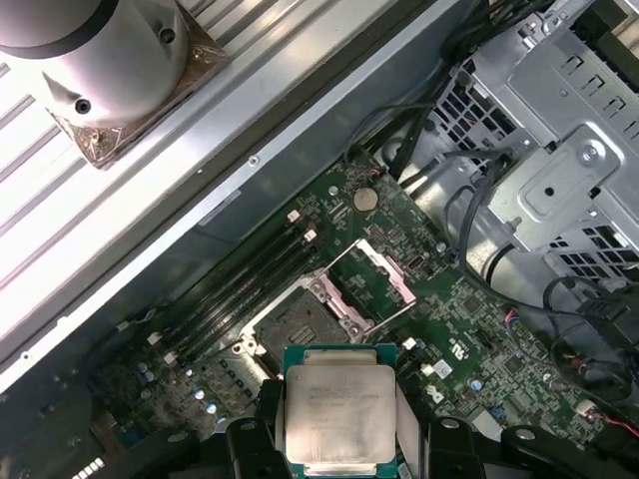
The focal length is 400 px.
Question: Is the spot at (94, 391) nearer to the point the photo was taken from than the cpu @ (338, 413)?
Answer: Nope.

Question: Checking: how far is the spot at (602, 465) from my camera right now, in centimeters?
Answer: 9 centimeters.

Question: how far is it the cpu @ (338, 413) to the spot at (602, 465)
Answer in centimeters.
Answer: 8 centimeters.

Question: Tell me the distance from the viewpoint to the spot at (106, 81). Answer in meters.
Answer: 0.31 meters.

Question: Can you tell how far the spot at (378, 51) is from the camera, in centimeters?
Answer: 19 centimeters.

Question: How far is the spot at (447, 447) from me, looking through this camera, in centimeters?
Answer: 10 centimeters.

